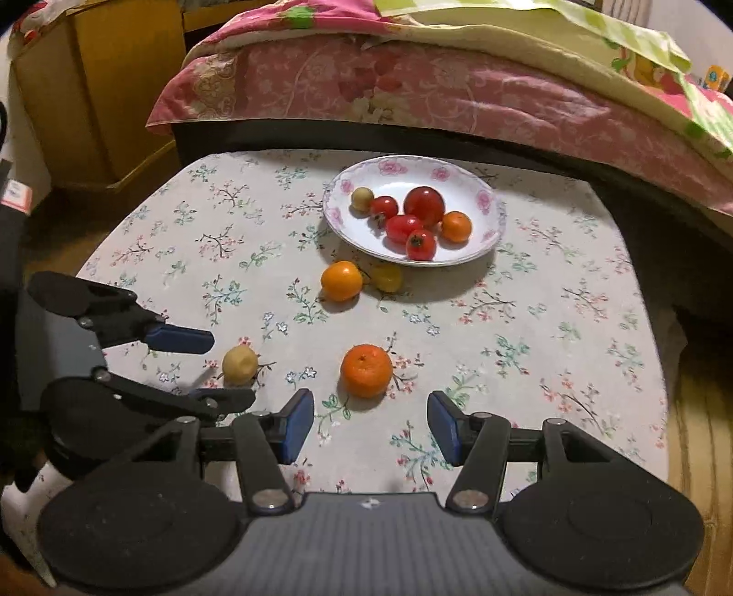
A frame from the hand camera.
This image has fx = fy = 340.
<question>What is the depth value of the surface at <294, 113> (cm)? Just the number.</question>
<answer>39.7</answer>
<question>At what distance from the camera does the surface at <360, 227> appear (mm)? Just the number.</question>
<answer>336</answer>
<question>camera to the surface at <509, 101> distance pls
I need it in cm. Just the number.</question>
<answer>32.4</answer>
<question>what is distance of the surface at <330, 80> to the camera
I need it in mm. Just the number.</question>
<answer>359</answer>
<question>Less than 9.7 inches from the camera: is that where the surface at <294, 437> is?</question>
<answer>yes</answer>
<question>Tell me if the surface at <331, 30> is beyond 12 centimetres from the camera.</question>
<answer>yes</answer>
